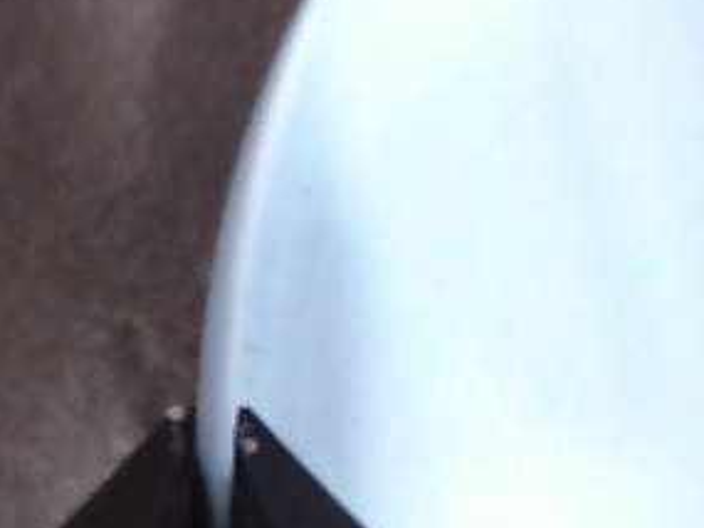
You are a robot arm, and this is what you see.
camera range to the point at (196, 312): 176 mm
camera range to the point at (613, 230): 189 mm
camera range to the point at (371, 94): 167 mm
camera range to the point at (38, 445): 167 mm
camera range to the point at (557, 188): 184 mm
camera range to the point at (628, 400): 188 mm
